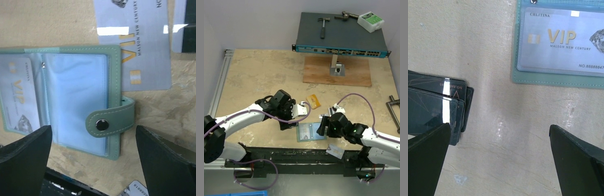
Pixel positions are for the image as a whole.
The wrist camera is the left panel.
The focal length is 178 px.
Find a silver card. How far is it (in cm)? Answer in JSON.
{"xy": [17, 98], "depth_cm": 19.5}
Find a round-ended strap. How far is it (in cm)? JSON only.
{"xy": [111, 120], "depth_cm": 12.9}
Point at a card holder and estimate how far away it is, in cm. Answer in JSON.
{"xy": [115, 82], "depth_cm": 14.7}
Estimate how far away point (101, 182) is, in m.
0.190
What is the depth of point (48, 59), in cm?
16.5
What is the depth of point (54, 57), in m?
0.161
